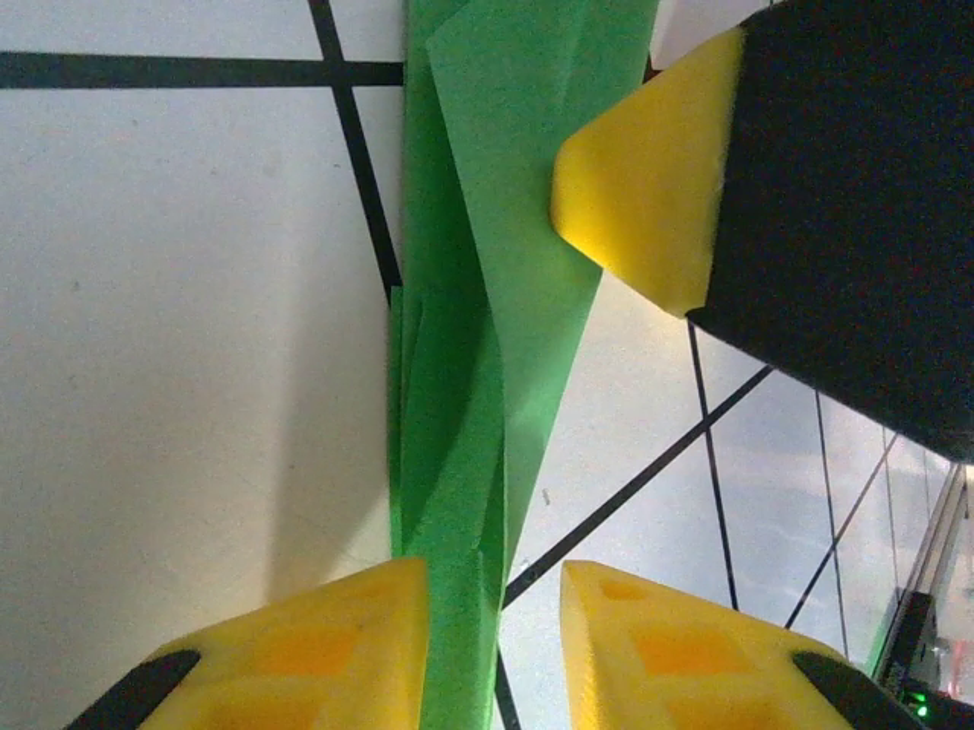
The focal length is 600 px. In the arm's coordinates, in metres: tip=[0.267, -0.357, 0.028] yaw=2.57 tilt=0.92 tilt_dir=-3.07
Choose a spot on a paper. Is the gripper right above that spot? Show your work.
Paper: at (487, 304)
Spot straight below the gripper: (433, 569)
Gap right in the image ≈ 0.011 m
Gap up in the image ≈ 0.046 m
Image right, in the arm's axes = (cos(yaw), sin(yaw)) = (cos(2.57), sin(2.57)) = (-0.841, 0.541)
Image up, in the arm's axes = (-sin(yaw), cos(yaw)) = (-0.541, -0.841)
Move = gap right × image right + gap up × image up = 0.011 × (-0.841, 0.541) + 0.046 × (-0.541, -0.841) = (-0.034, -0.033) m
Target = tip + move = (0.267, -0.357) + (-0.034, -0.033) = (0.233, -0.390) m
Distance to move = √((-0.034)² + (-0.033)²) = 0.047 m
Lined up (within 0.02 m)? 0.047 ≥ 0.02, so no
